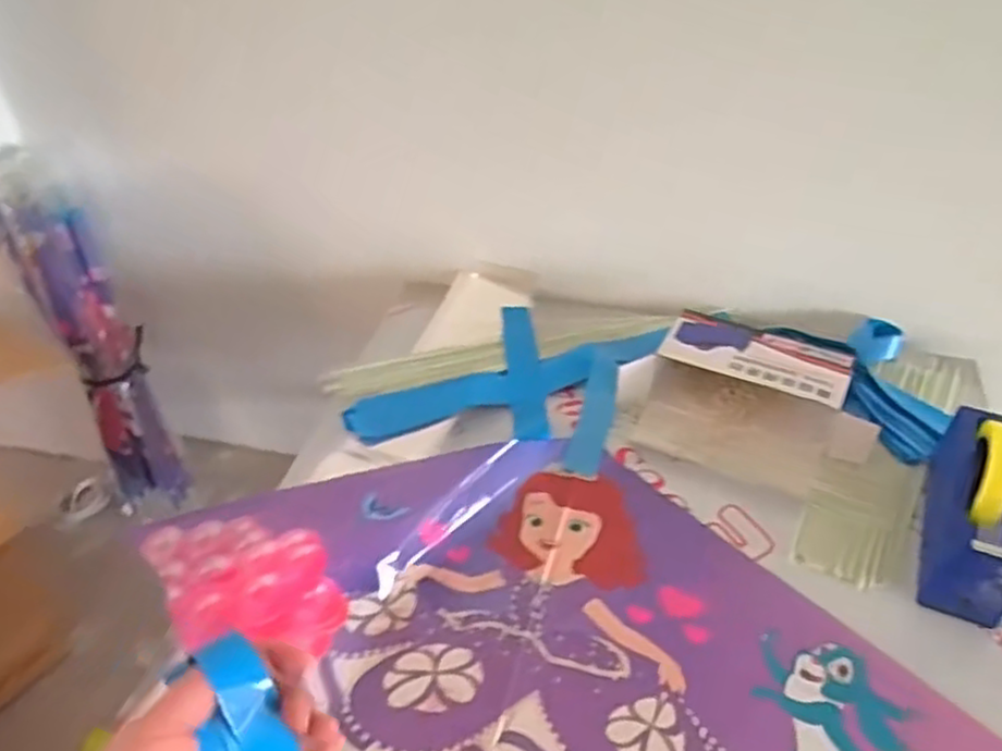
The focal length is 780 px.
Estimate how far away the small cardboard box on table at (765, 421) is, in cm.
91.8
